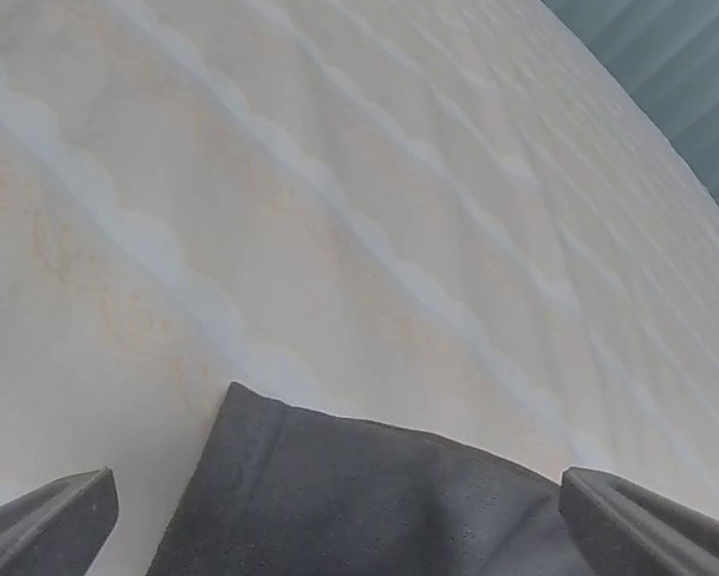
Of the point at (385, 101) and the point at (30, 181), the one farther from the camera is the point at (385, 101).
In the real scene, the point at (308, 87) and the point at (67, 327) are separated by 16.1 centimeters, point to point.
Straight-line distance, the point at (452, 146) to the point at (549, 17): 71.5 centimeters.
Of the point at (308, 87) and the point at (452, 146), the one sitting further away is the point at (452, 146).
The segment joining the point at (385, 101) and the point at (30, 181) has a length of 19.0 centimeters.
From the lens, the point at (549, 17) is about 77.7 centimeters away.
